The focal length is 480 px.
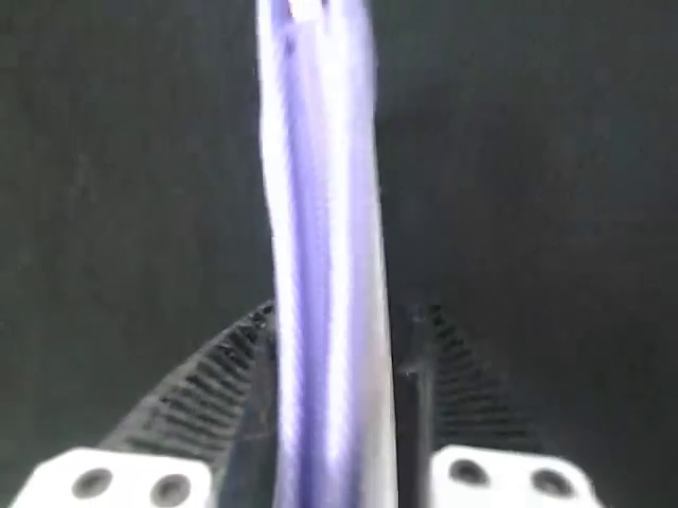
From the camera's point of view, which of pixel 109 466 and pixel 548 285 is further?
pixel 548 285

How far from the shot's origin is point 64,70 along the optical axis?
188 millimetres

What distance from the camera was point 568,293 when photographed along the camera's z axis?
0.594 ft

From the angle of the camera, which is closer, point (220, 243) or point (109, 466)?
point (109, 466)

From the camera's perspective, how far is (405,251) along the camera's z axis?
7.21 inches

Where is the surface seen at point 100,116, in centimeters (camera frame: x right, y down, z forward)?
(-9.0, -5.1, 18.8)

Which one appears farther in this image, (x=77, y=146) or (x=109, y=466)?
(x=77, y=146)

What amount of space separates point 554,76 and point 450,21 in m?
0.044

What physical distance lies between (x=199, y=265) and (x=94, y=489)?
112 mm

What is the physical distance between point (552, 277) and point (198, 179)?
0.459 ft

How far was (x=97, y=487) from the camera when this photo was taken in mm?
80

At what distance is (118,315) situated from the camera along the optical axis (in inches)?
7.37

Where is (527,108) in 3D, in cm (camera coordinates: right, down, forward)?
(7.4, -5.3, 18.2)

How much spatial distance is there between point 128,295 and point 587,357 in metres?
0.176

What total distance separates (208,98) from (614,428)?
0.651 feet

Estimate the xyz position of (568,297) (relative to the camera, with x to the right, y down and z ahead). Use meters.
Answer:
(0.089, 0.018, 0.181)

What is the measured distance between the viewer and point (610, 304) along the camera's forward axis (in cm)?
18.1

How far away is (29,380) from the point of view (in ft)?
0.618

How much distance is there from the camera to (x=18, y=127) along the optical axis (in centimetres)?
18.9

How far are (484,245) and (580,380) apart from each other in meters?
0.062

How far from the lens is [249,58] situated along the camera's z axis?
186 millimetres
